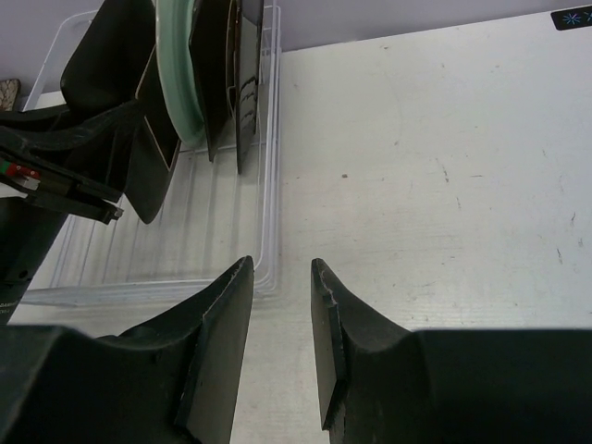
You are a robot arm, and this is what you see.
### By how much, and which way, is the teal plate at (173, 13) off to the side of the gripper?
Left 0.110 m

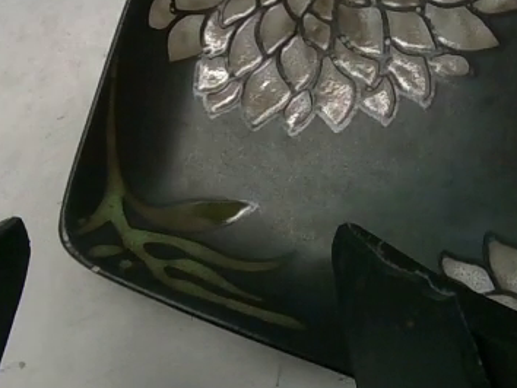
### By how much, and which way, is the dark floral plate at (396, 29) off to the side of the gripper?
Right 0.070 m

